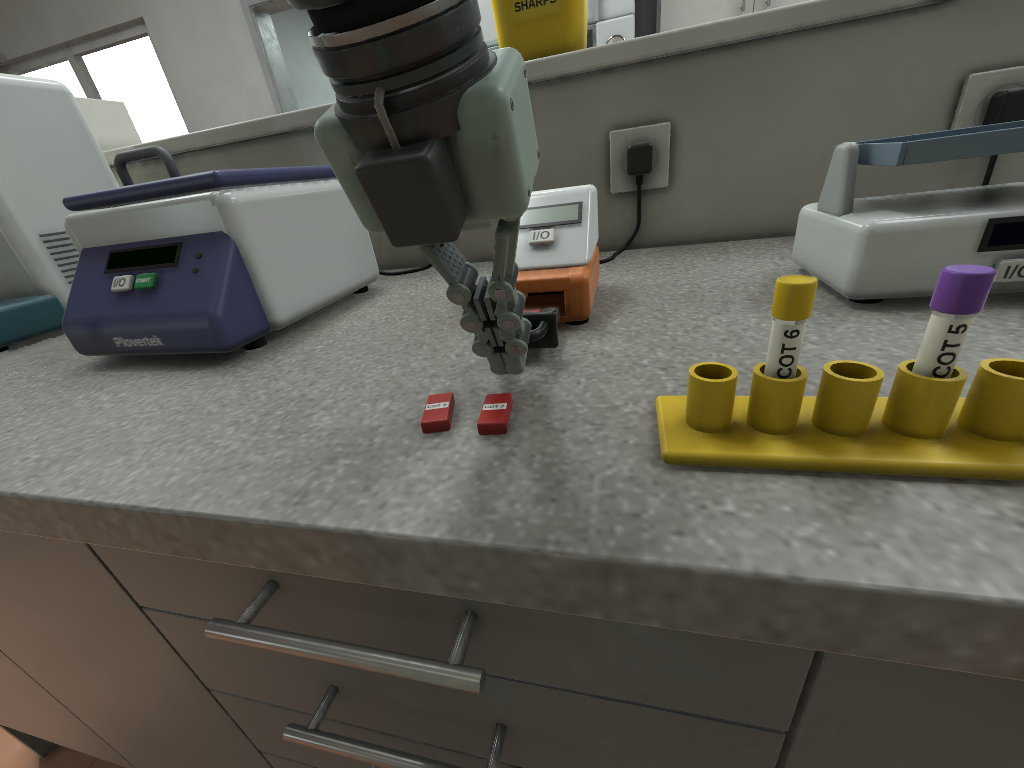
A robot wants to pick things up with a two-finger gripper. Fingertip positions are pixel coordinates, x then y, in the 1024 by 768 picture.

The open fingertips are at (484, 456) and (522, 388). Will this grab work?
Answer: Yes

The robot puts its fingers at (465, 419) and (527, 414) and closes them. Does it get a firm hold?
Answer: Yes

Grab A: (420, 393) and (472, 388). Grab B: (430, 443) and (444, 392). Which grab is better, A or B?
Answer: B

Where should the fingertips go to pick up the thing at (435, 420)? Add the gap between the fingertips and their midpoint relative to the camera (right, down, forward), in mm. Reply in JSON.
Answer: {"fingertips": [[411, 418], [468, 411]], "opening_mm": 39, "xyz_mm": [-48, 21, 279]}

